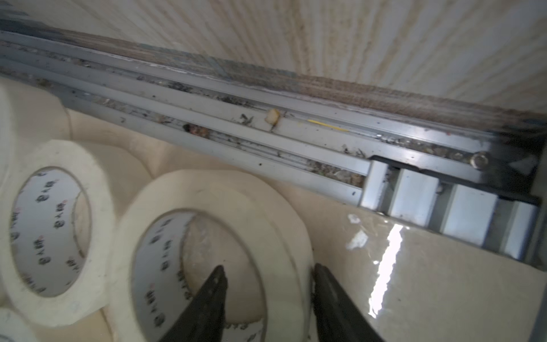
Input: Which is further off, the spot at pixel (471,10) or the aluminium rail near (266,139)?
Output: aluminium rail near (266,139)
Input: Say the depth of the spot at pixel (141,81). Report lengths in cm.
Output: 23.1
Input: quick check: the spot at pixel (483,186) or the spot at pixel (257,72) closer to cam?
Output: spot at pixel (483,186)
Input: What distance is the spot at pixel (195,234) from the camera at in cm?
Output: 14.3
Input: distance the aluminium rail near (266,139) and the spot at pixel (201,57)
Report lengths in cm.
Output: 9.1
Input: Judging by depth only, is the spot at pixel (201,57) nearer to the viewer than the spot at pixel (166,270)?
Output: no
